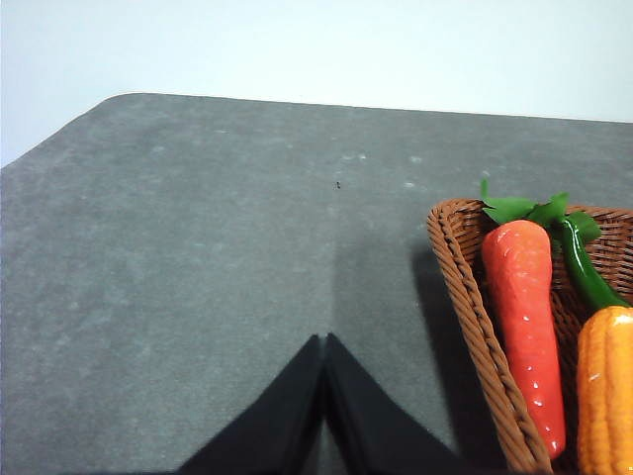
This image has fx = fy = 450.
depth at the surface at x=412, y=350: 288 mm.
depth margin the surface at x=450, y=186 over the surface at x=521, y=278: 232 mm.
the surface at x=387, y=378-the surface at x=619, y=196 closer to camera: The surface at x=387, y=378.
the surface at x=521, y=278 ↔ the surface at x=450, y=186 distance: 246 mm.
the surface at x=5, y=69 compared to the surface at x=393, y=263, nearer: The surface at x=393, y=263.
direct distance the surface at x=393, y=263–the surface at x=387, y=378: 118 mm.
